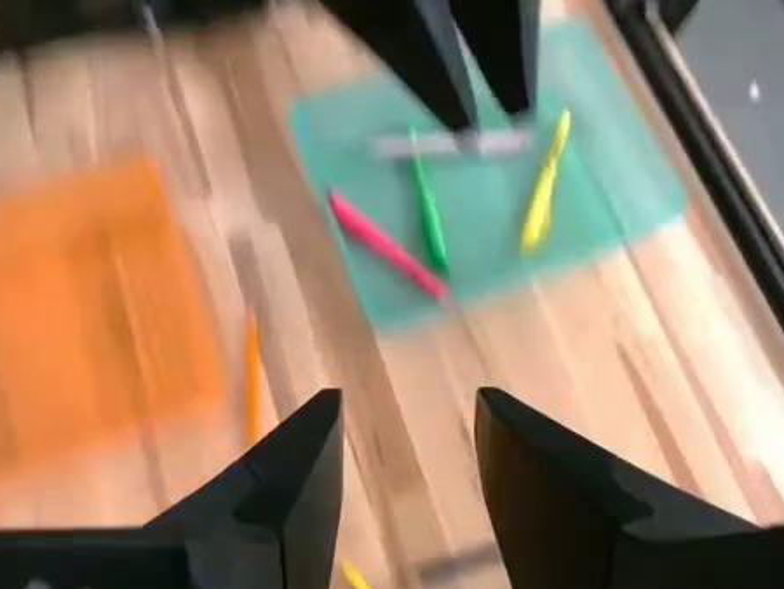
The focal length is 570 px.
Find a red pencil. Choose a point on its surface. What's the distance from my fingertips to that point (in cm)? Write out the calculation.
Where the fingertips would meet: pixel (418, 411), depth ≈ 10.9 cm
Red pencil: pixel (354, 220), depth ≈ 46.2 cm
Forward = object depth - fingertip depth = 46.2 - 10.9 = 35.3 cm
Right of the fingertips ≈ -1.8 cm
Down from the fingertips ≈ -9.6 cm
Total distance = sqrt(forward^2 + right^2 + down^2) = sqrt(35.3^2 + (-1.8)^2 + (-9.6)^2) = 36.6 cm
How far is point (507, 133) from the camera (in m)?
0.507
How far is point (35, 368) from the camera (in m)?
0.420
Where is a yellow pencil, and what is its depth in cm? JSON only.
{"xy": [539, 215], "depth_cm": 47.2}
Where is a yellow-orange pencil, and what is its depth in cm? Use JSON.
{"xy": [253, 324], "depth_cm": 43.6}
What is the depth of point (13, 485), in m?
0.396
